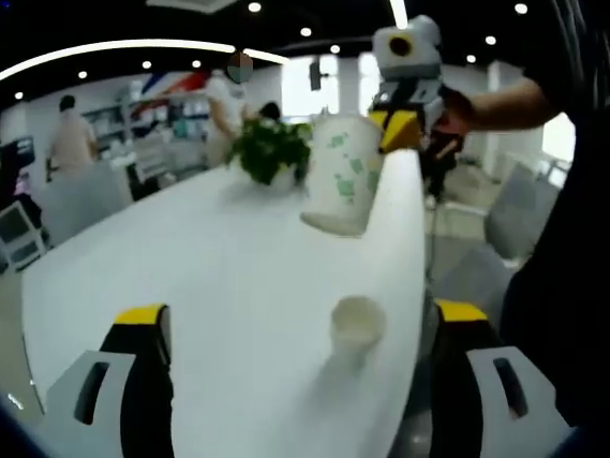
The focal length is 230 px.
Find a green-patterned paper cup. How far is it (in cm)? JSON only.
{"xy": [342, 175], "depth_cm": 15.4}
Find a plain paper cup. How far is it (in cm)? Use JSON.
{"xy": [357, 325], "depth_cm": 24.6}
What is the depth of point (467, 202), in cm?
243.3
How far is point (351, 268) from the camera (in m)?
0.491
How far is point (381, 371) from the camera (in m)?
0.261
